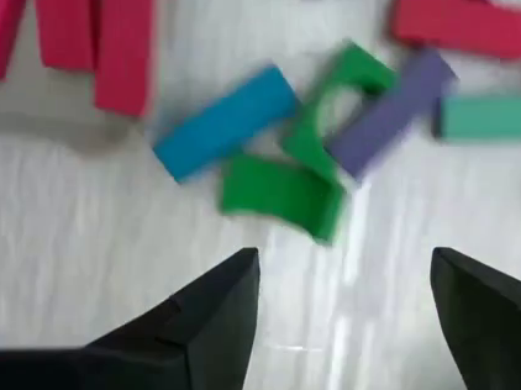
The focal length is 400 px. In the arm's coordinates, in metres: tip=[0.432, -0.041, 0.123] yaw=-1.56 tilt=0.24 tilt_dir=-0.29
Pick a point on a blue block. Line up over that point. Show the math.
Blue block: at (225, 121)
Where the gripper would land: (309, 211)
Offset right in the picture ≈ -0.043 m
Offset up in the picture ≈ 0.046 m
Picture right, in the arm's axes = (cos(yaw), sin(yaw)) = (cos(-1.56), sin(-1.56)) = (0.011, -1.000)
Picture up, in the arm's axes = (-sin(yaw), cos(yaw)) = (1.000, 0.011)
Move = offset right × picture right + offset up × picture up = -0.043 × (0.011, -1.000) + 0.046 × (1.000, 0.011) = (0.046, 0.044) m
New position = tip + move = (0.432, -0.041) + (0.046, 0.044) = (0.478, 0.003) m
Length of the move = √(0.046² + 0.044²) = 0.064 m
Lined up already (within 0.02 m)? 0.064 ≥ 0.02, so no
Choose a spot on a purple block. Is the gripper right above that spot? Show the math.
Purple block: at (391, 112)
Where the gripper would land: (309, 211)
Offset right in the picture ≈ 0.044 m
Offset up in the picture ≈ 0.052 m
Picture right, in the arm's axes = (cos(yaw), sin(yaw)) = (cos(-1.56), sin(-1.56)) = (0.011, -1.000)
Picture up, in the arm's axes = (-sin(yaw), cos(yaw)) = (1.000, 0.011)
Move = offset right × picture right + offset up × picture up = 0.044 × (0.011, -1.000) + 0.052 × (1.000, 0.011) = (0.052, -0.043) m
New position = tip + move = (0.432, -0.041) + (0.052, -0.043) = (0.484, -0.084) m
Length of the move = √(0.052² + (-0.043)²) = 0.067 m
Lined up (within 0.02 m)? 0.067 ≥ 0.02, so no
